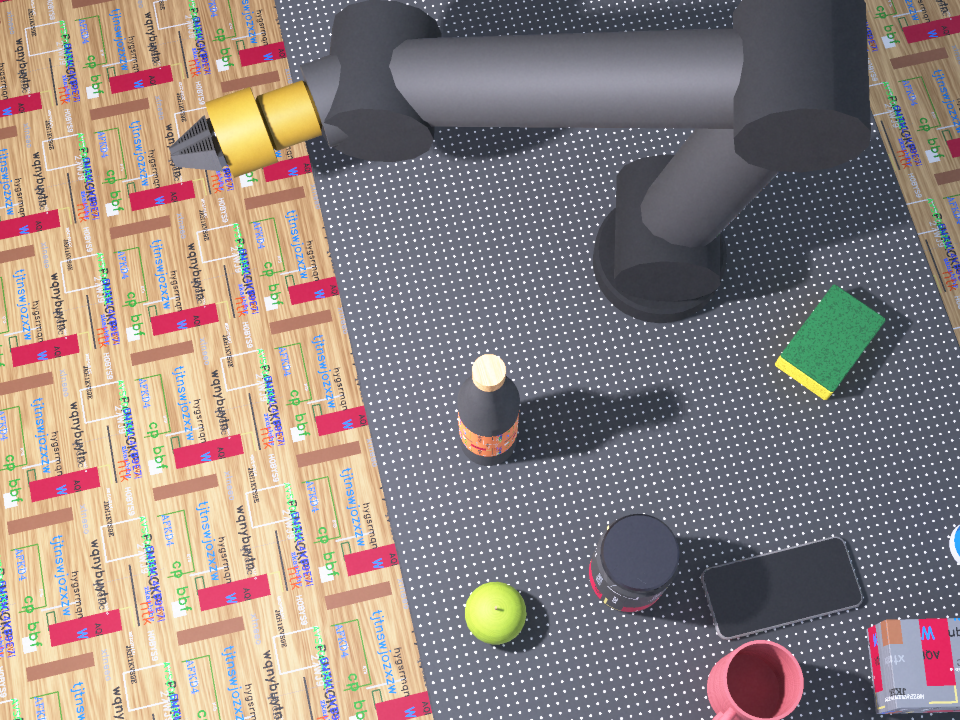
[request] If you stretched a string from the bottle at <488, 412> straight to the jar at <634, 562>, how long would it be, in feet?
[reply] 0.6
[request] Estimate depth: the phone at <781, 588>. [feet]
[reply] 4.5
[request] closest to cam between point <173, 514> and the bottle at <488, 412>?
[reply] bottle at <488, 412>
[request] Please report the distance between the lens and the jar at <634, 562>. [feet]
[reply] 4.1
